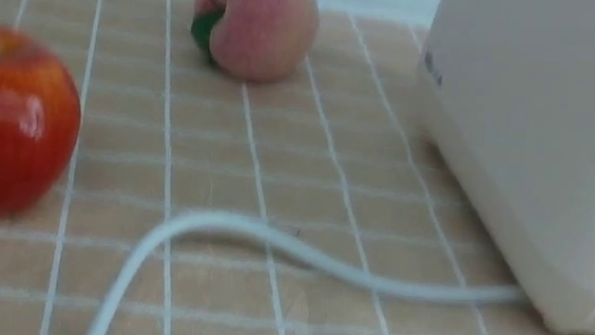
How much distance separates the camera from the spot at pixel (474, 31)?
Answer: around 0.525 meters
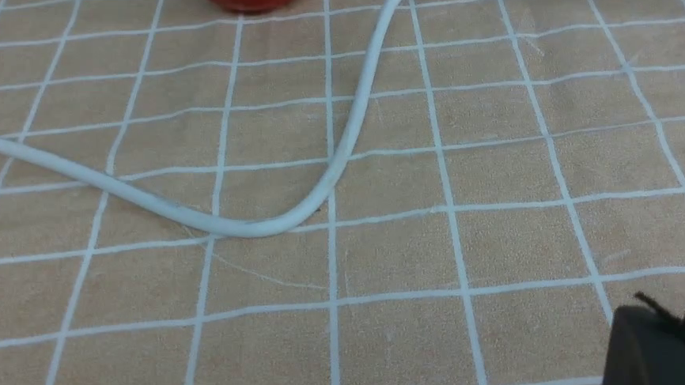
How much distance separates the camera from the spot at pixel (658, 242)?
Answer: around 0.266 meters
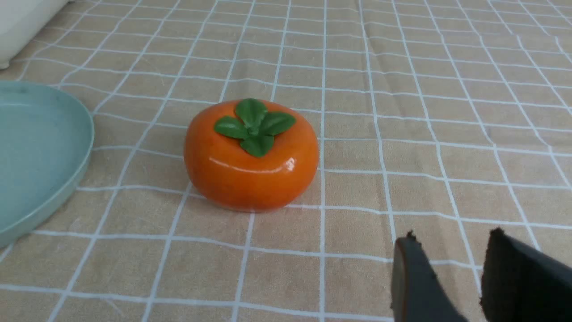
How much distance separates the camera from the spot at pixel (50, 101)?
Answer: around 0.333 meters
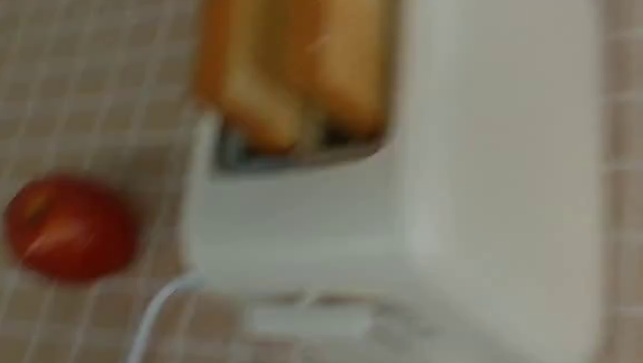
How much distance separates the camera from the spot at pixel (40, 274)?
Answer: around 0.665 meters
